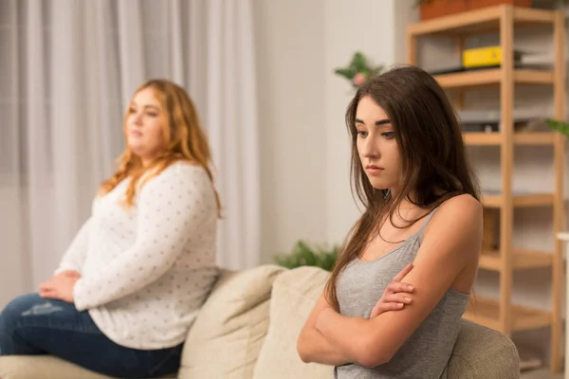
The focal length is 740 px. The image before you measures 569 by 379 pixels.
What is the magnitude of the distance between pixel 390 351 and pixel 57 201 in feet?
8.49

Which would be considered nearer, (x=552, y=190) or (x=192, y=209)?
(x=192, y=209)

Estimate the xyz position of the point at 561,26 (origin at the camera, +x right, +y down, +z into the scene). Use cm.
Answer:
(124, -73, 330)

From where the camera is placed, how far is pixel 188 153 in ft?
7.67

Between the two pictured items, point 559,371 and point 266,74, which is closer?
point 559,371

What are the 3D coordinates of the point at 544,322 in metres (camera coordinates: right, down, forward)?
(1.15, 0.59, 3.28)

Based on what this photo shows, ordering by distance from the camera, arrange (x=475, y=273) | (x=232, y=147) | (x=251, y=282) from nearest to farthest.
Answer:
(x=475, y=273) → (x=251, y=282) → (x=232, y=147)

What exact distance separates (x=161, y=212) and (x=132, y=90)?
1.61 meters

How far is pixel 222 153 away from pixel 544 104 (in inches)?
65.4

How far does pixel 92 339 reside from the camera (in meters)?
2.21

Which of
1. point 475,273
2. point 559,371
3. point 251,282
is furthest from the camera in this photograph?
point 559,371

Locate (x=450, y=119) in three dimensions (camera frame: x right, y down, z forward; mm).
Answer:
(301, -126, 1335)

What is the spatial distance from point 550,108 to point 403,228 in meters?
2.38

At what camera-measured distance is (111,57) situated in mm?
3615

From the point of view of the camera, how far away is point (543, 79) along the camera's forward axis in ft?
10.7

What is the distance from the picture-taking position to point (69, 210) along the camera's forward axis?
349 cm

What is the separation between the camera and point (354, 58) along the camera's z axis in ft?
13.0

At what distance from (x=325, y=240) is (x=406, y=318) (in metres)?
3.22

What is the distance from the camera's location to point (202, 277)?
7.57 feet

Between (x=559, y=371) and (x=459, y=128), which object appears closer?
(x=459, y=128)

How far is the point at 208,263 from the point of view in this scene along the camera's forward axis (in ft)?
7.64

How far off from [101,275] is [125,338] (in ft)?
0.66

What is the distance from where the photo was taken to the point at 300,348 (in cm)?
149
